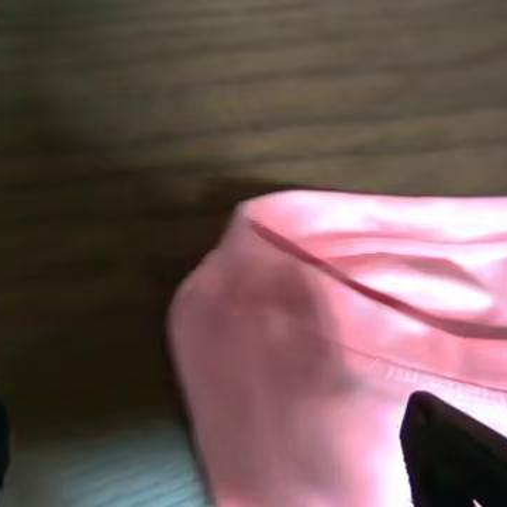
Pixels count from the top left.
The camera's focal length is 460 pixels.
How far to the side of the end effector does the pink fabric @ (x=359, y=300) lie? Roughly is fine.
5 cm to the right.
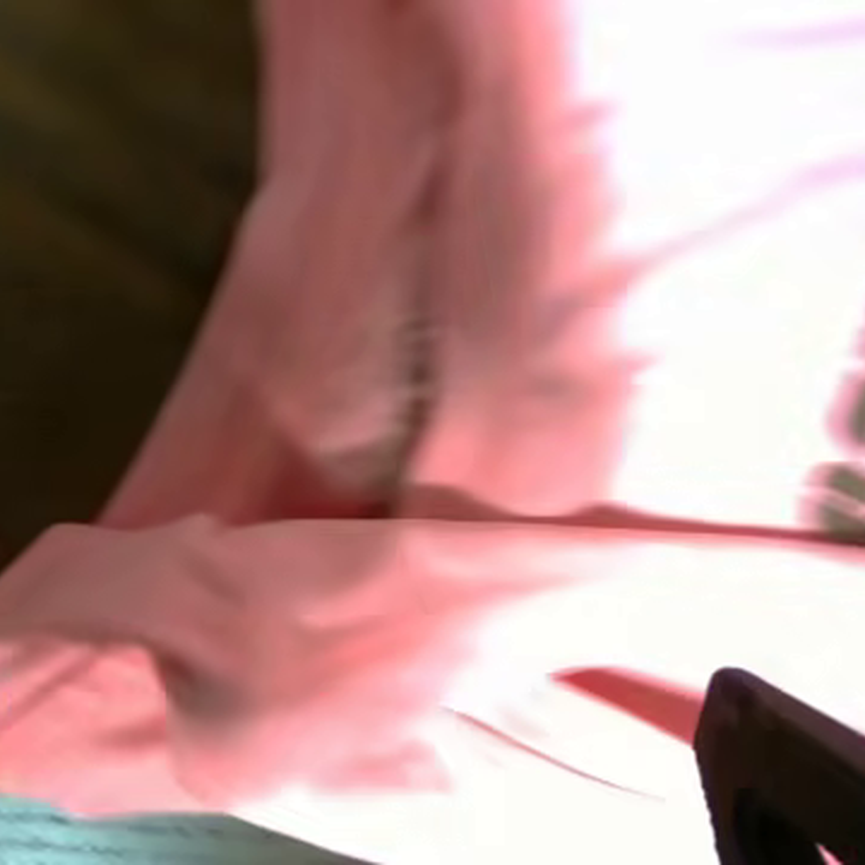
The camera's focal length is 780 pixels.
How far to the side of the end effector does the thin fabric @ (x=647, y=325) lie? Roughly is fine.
7 cm to the right.
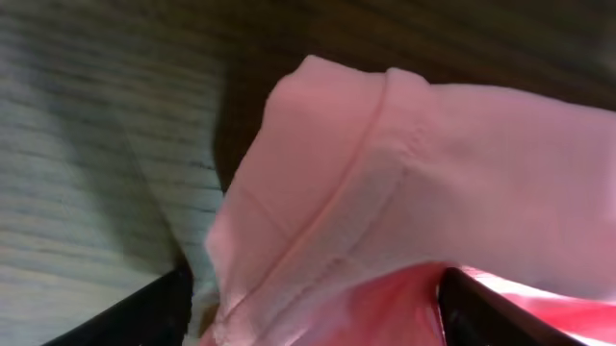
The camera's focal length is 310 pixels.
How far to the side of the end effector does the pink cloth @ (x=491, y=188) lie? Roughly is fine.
4 cm to the right.
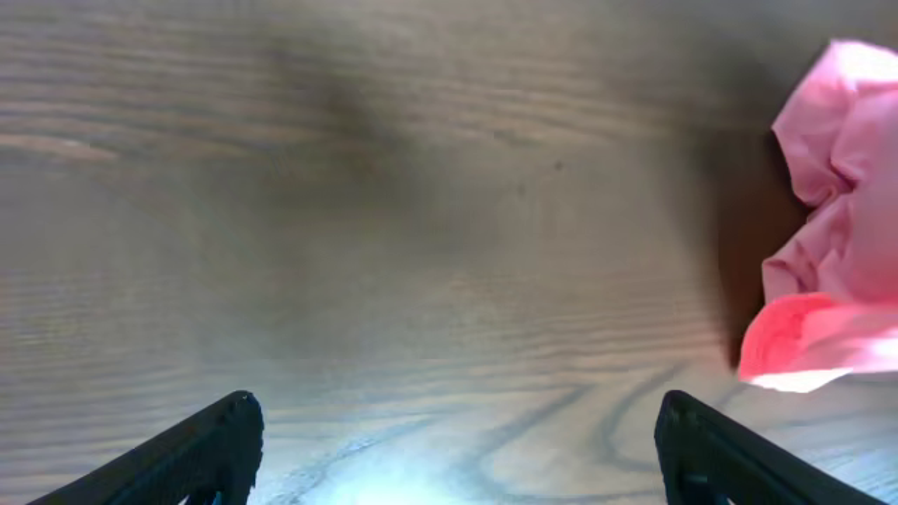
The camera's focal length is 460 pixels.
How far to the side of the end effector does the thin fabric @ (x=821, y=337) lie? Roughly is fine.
25 cm to the right.
